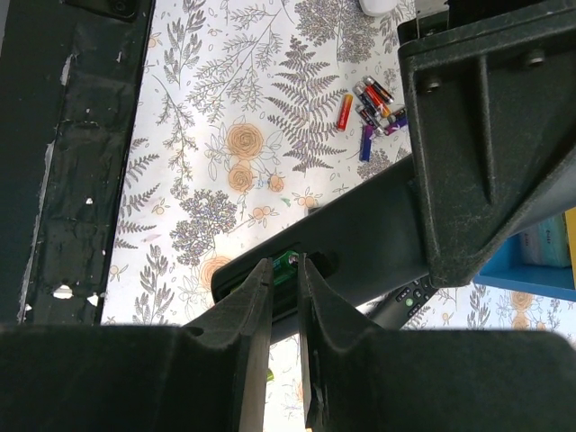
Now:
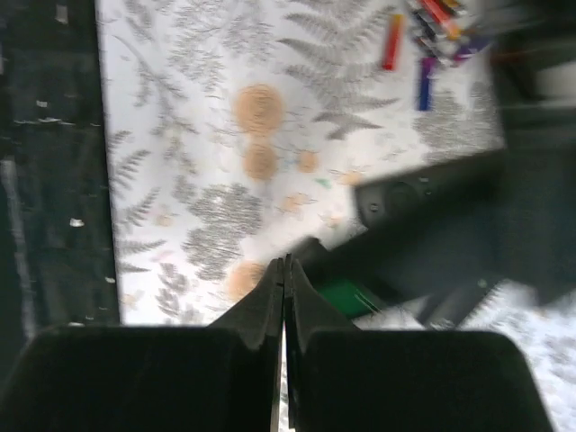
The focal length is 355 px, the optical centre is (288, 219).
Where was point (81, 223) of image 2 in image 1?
[91, 202]
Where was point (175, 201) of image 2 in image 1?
[170, 196]
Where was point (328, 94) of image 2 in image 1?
[296, 138]
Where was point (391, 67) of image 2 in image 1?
[343, 127]
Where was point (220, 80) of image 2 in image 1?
[220, 116]
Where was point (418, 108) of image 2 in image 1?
[361, 159]
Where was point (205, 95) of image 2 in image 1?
[207, 124]
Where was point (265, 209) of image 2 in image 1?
[239, 214]
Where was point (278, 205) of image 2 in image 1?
[249, 213]
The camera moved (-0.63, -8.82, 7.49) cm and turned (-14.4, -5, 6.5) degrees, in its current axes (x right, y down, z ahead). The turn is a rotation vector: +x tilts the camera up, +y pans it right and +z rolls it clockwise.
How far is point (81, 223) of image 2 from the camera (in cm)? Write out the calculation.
In image 1: (91, 202)
Lens distortion: small
With the camera's turn undone = (91, 202) rotated by (14.4, 5, -6.5) degrees = (118, 134)
Disparity in y = 134 - 223 = -89 px
Pixels from centre = 134 - 219 = -85 px
Depth = (focal length × move down - pixels from centre × move ahead) / disparity = (355 × (-8.82) - (-85) × 7.49) / (-89) = (-3131.1 - (-636.65)) / (-89) = -2494.45 / (-89) = 28.0 cm
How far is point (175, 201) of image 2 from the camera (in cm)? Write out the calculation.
In image 1: (170, 196)
Lens distortion: small
With the camera's turn undone = (170, 196) rotated by (14.4, 5, -6.5) degrees = (192, 117)
Disparity in y = 117 - 201 = -84 px
Pixels from centre = 117 - 219 = -102 px
Depth = (focal length × move down - pixels from centre × move ahead) / disparity = (355 × (-8.82) - (-102) × 7.49) / (-84) = (-3131.1 - (-763.98)) / (-84) = -2367.12 / (-84) = 28.2 cm
